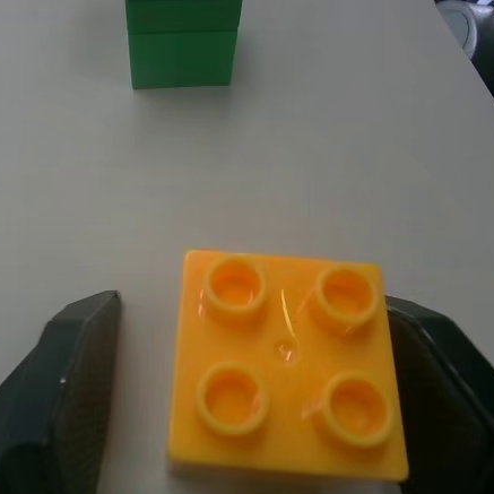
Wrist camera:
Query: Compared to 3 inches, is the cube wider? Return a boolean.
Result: false
